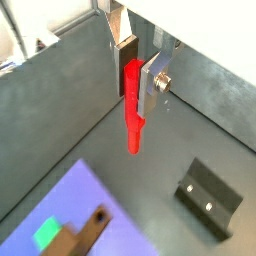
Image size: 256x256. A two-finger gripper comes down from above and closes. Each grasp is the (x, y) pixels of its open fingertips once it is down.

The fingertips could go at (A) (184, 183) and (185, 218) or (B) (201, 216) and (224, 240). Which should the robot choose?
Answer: A

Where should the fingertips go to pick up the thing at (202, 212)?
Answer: [[198, 232], [203, 202]]

